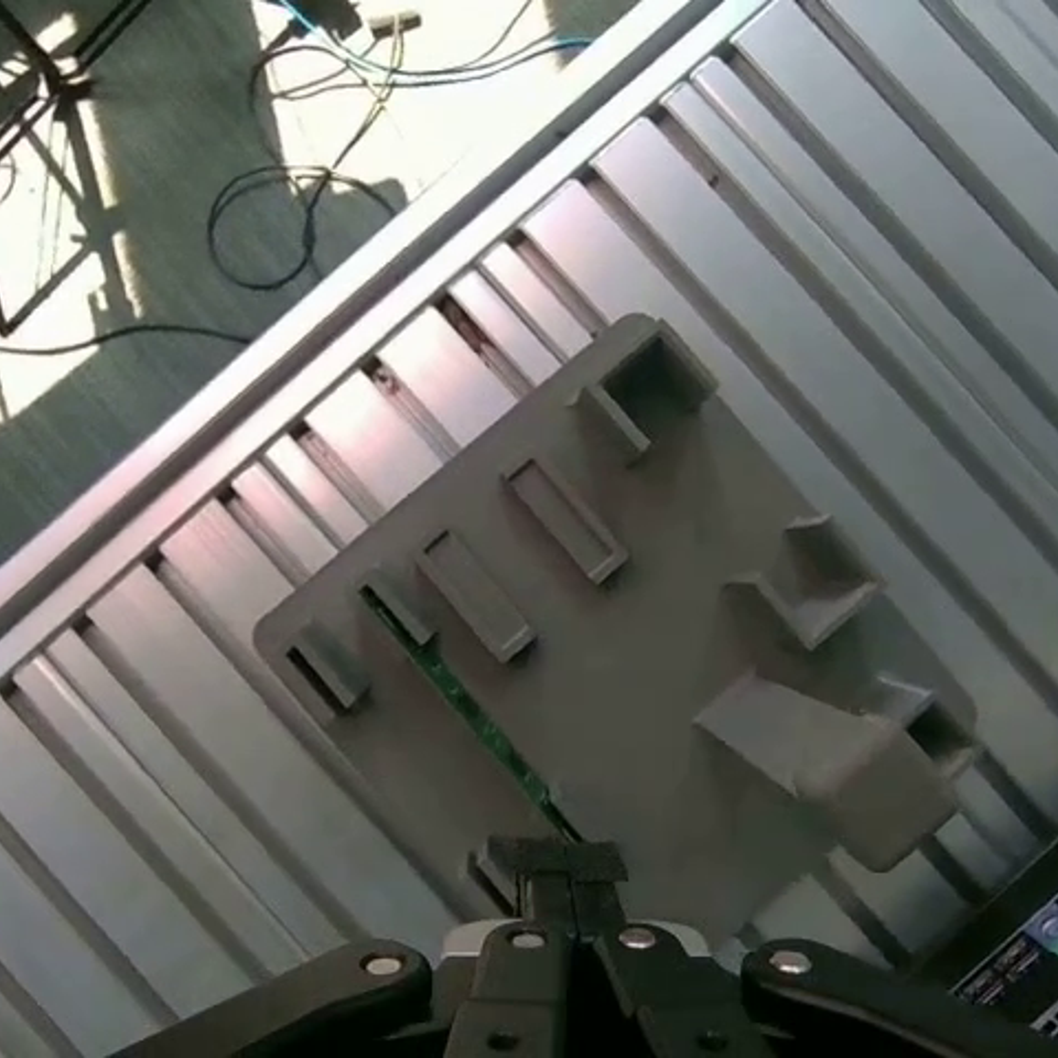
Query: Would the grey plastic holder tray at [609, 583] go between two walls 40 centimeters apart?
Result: Yes
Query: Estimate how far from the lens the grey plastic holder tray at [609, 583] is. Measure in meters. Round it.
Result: Approximately 0.35 meters.
